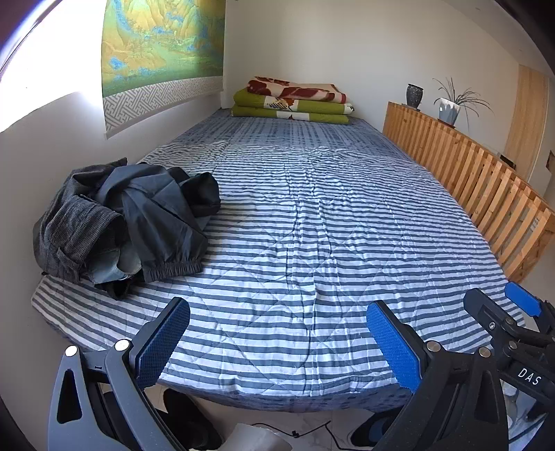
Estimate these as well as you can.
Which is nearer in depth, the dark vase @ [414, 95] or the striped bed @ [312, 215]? That would be the striped bed.
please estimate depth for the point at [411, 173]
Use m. Roughly 0.84 m.
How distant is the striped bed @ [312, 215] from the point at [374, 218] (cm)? Looks like 18 cm.
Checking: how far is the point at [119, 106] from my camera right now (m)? 0.55 m or so.
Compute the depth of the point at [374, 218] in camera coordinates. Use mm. Approximately 567 mm.
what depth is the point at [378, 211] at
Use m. Approximately 0.59 m.
